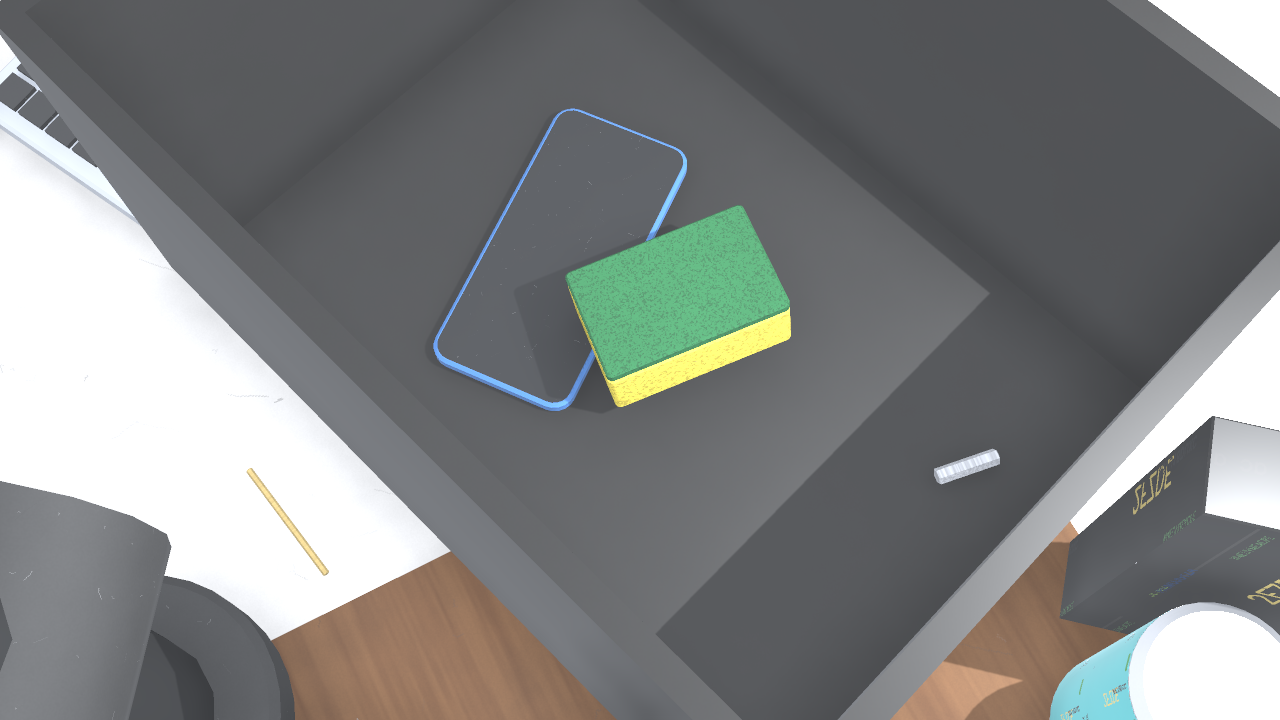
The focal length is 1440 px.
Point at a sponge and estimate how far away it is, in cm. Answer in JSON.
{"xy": [680, 305], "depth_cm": 66.0}
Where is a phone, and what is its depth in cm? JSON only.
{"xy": [547, 236], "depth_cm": 72.2}
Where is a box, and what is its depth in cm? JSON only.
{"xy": [1185, 535], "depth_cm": 51.5}
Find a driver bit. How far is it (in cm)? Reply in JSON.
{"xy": [287, 522], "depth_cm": 68.1}
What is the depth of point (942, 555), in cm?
67.1
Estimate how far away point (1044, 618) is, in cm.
66.3
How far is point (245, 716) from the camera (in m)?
0.615
